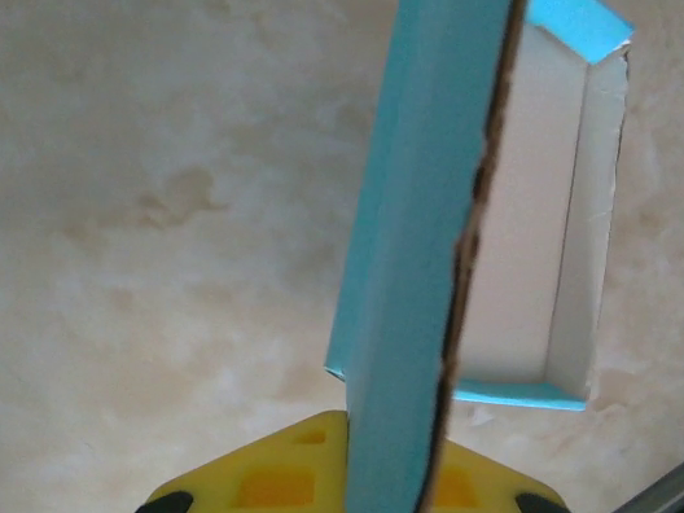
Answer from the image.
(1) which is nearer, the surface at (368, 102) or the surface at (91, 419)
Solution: the surface at (91, 419)
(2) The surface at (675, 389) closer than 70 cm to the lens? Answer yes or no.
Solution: yes
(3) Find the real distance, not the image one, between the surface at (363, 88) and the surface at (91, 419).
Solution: 22.9 cm
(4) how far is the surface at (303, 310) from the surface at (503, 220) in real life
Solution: 11.6 cm
